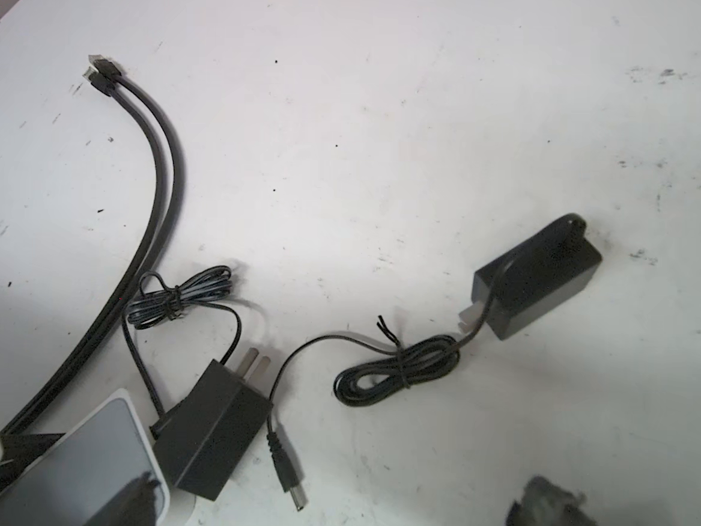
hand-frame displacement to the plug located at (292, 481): Left 0.02 m, down 0.08 m, forward 0.07 m.
